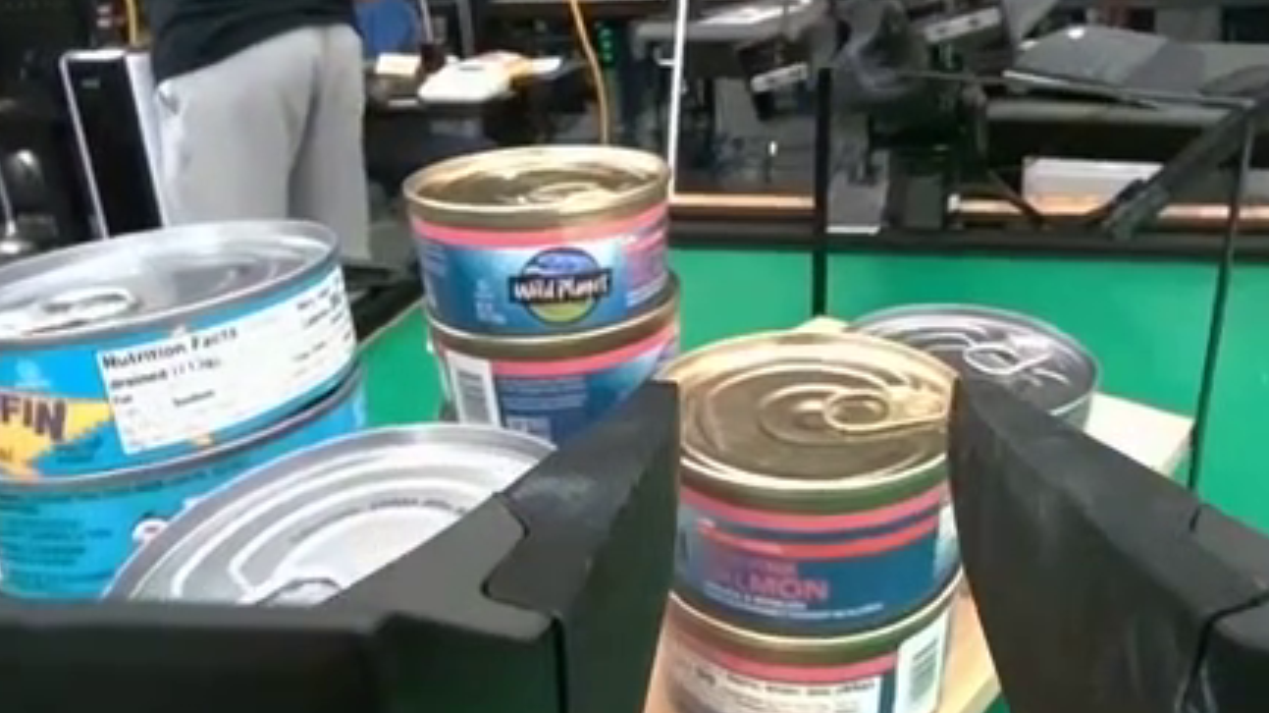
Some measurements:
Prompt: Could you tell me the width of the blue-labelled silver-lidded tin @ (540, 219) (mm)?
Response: Around 76 millimetres.

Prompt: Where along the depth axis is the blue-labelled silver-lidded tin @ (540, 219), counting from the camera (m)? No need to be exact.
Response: Around 0.29 metres.

